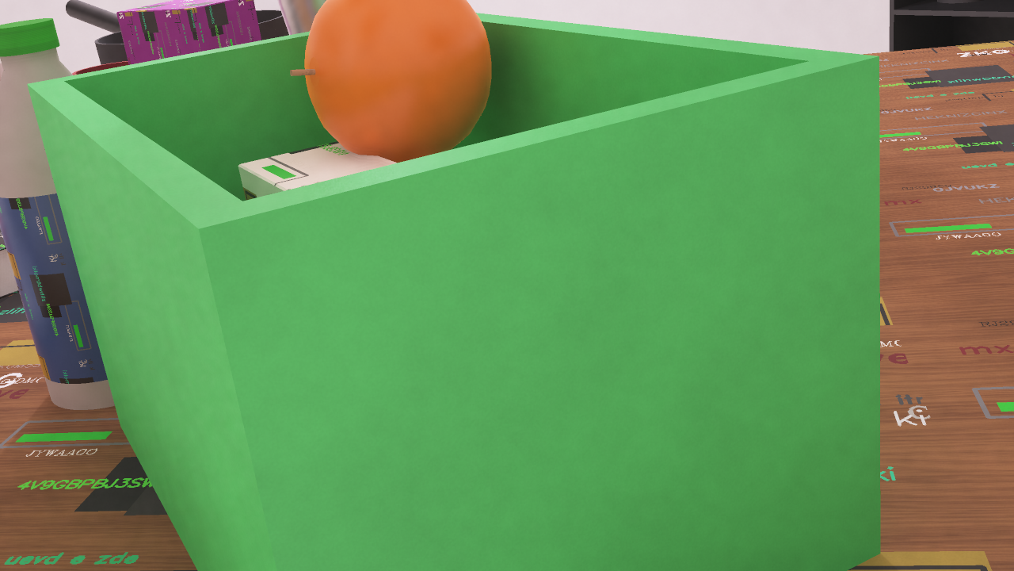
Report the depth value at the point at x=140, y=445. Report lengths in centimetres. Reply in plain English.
48.4 centimeters or so.
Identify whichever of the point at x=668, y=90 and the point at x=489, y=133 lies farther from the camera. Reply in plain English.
The farther one is the point at x=489, y=133.
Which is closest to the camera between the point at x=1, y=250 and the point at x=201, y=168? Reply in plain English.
The point at x=201, y=168 is closer.
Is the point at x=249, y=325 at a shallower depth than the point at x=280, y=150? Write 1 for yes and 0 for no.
1
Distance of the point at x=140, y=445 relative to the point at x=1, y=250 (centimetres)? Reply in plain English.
About 34.1 centimeters apart.
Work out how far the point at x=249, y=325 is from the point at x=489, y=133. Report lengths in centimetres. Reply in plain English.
About 29.2 centimeters.
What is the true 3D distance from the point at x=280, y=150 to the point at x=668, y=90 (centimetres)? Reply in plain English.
Best guess: 22.2 centimeters.
